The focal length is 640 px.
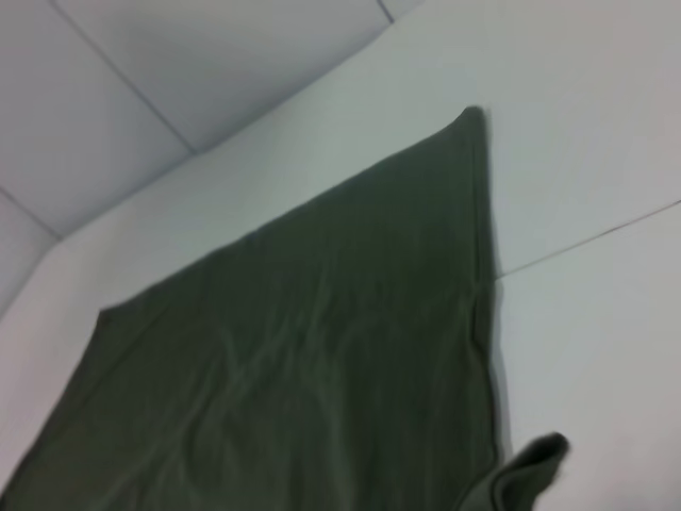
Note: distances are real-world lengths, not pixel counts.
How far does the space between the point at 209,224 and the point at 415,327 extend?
0.450 m

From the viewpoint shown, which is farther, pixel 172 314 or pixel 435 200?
pixel 172 314

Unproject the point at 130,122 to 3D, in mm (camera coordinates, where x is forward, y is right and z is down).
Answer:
(1039, -346, -216)

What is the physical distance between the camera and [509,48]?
63.0 centimetres

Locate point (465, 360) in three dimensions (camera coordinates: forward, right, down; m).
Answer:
(0.371, 0.068, 0.059)

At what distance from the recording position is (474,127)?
0.562m

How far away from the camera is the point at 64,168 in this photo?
3.680ft

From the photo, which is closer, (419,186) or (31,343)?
(419,186)

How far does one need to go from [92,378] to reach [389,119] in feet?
1.377

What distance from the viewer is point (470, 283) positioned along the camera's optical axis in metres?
0.419

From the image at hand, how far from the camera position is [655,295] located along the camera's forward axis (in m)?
0.328

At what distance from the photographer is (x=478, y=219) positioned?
0.464 m

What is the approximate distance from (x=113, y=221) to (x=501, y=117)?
76.3cm

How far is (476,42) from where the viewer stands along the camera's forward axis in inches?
27.12

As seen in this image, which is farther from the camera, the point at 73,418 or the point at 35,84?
the point at 35,84

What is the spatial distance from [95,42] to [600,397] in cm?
89.9

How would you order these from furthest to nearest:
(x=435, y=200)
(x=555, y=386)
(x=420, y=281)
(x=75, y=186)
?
(x=75, y=186) → (x=435, y=200) → (x=420, y=281) → (x=555, y=386)

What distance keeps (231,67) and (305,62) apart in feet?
0.369

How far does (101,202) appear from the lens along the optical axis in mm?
1162

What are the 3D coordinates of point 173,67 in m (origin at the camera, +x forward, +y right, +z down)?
(0.965, -0.256, -0.283)

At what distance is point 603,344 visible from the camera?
327 millimetres

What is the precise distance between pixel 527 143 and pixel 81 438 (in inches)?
18.78

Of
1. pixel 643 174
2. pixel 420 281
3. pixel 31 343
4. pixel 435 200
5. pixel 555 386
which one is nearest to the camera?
pixel 555 386
